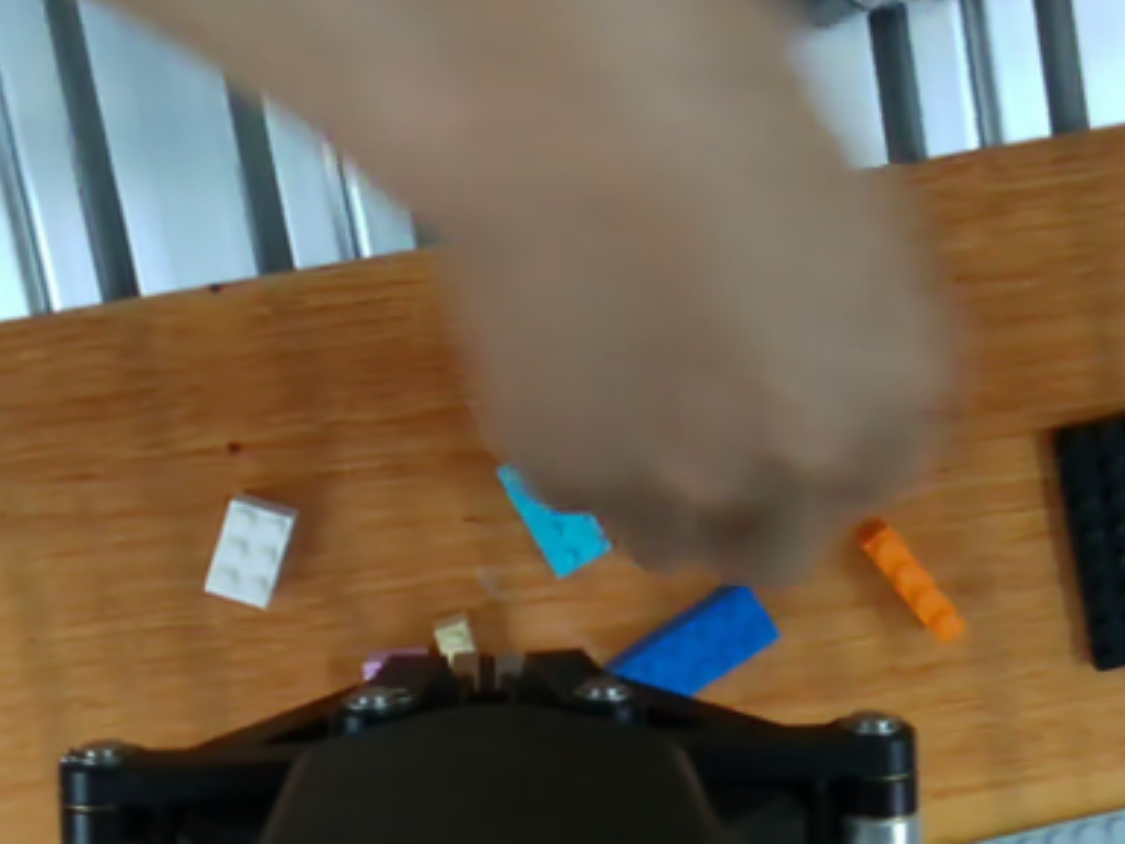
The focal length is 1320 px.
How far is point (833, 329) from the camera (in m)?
0.215
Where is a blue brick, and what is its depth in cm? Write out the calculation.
Location: (710, 640)
Edges: (674, 619), (714, 680)
Apparent size = √((714 - 674)² + (680 - 619)²) = 73 px
True size ≈ 1.8 cm
Distance = focal length × true size / apparent size = 1320 × 1.8 / 73 = 32.5 cm
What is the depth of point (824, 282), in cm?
21.2
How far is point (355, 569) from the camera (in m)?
0.342
